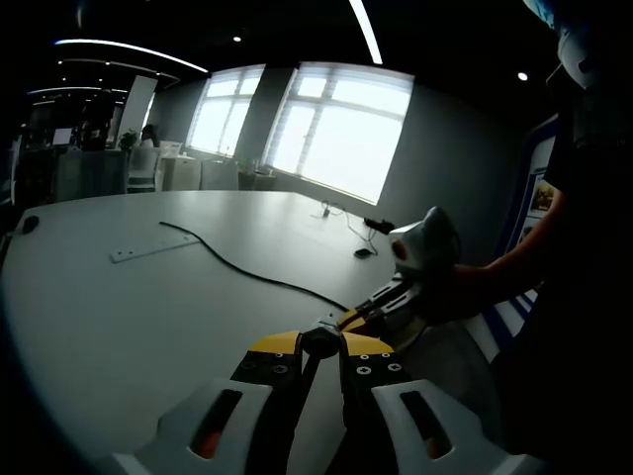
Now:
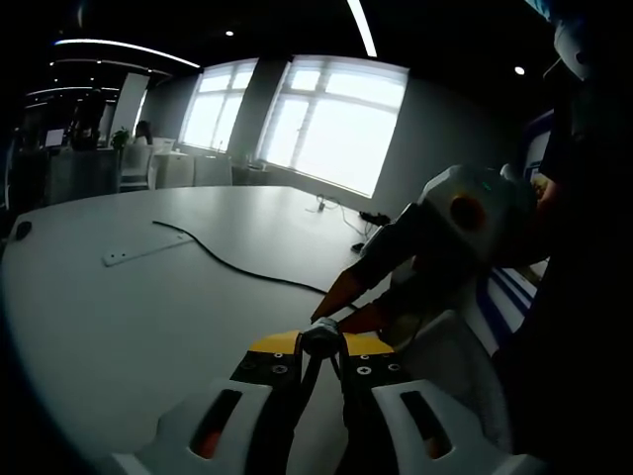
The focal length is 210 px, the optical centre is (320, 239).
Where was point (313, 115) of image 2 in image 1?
[319, 122]
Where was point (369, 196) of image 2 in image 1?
[374, 203]
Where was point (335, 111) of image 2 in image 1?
[341, 118]
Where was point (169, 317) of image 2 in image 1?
[173, 313]
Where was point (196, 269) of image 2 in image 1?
[201, 269]
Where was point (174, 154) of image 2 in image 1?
[181, 158]
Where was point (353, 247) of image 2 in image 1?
[356, 253]
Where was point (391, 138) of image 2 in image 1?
[396, 145]
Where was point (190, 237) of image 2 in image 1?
[196, 239]
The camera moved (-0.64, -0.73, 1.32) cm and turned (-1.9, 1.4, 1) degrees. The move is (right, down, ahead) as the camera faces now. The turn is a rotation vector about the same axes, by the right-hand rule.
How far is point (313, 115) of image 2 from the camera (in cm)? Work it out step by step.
Match in image 1: (319, 122)
Lens distortion: too large to triangulate
Estimated depth ≈ 244.9 cm
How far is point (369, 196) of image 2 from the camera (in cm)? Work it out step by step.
Match in image 1: (374, 203)
Lens distortion: small
Without the rotation = (374, 203) rotated by (1.9, -1.4, -1) degrees = (368, 195)
Shift in x = 368 − 369 = -1 px, too small to triangulate
Estimated depth ≈ 232.3 cm
